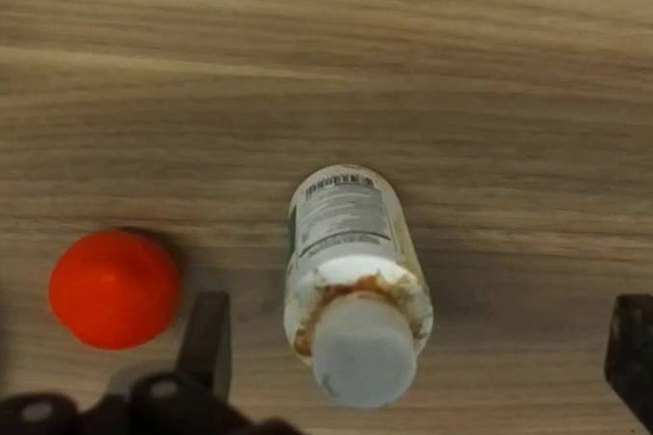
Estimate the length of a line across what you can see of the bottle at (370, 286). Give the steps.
Actual span ≈ 4.0 cm
Edges: (284, 282), (429, 290)
Span in the image = √((429 − 284)² + (290 − 282)²) = 145 px
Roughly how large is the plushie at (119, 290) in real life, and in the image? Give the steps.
Actual span ≈ 4.5 cm
Edges: (48, 290), (180, 290)
Span in the image = 180 − 48 = 132 px
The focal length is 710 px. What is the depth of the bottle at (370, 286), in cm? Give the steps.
Distance from the camera = focal length × actual span ÷ span in the image = 710 × 4.0 ÷ 145 = 19.6 cm
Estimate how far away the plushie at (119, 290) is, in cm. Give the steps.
Distance from the camera = focal length × actual span ÷ span in the image = 710 × 4.5 ÷ 132 = 24.2 cm
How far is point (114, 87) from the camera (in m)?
0.248
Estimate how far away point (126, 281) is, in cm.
23.2
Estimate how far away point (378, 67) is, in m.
0.242
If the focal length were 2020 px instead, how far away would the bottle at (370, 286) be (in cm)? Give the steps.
Distance from the camera = focal length × actual span ÷ span in the image = 2020 × 4.0 ÷ 145 = 55.7 cm
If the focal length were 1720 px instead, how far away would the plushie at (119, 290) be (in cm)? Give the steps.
Distance from the camera = focal length × actual span ÷ span in the image = 1720 × 4.5 ÷ 132 = 58.6 cm
